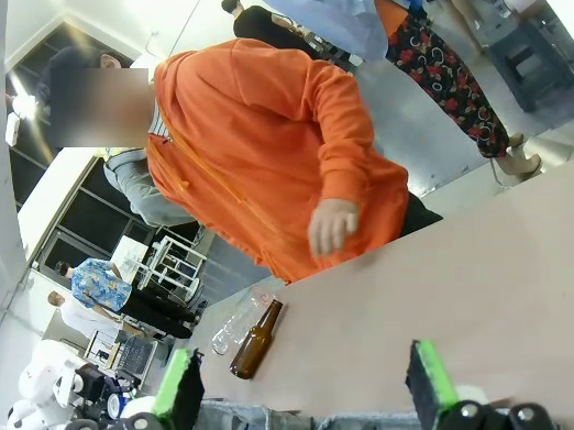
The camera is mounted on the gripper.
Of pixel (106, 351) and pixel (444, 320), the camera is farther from pixel (106, 351).
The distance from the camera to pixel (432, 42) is 1.22 m.
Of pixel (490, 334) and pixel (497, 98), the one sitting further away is pixel (497, 98).
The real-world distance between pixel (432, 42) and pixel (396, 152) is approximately 1.44 m.
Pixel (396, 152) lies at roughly 2.62 m from the camera.
